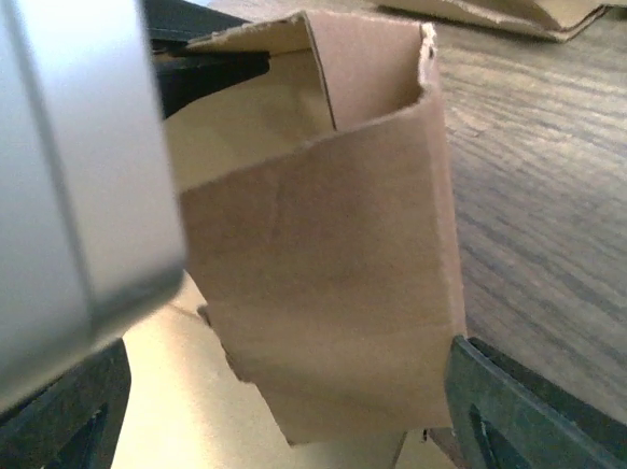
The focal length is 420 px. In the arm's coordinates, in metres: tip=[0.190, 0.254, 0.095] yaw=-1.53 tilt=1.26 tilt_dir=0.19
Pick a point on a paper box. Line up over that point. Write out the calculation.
Paper box: at (311, 167)
Going straight down, the gripper lands at: (357, 433)
Gap right in the image ≈ 0.021 m (measured in the arm's xy plane; from this camera angle, the point appears left of the landing spot)
Gap up in the image ≈ 0.020 m
Image right, in the arm's axes = (cos(yaw), sin(yaw)) = (cos(-1.53), sin(-1.53)) = (0.041, -0.999)
Image up, in the arm's axes = (-sin(yaw), cos(yaw)) = (0.999, 0.041)
Move = gap right × image right + gap up × image up = 0.021 × (0.041, -0.999) + 0.020 × (0.999, 0.041) = (0.021, -0.020) m
Target = tip + move = (0.190, 0.254) + (0.021, -0.020) = (0.211, 0.234) m
Length of the move = √(0.021² + (-0.020)²) = 0.029 m
Already lined up (within 0.02 m)? 0.029 ≥ 0.02, so no
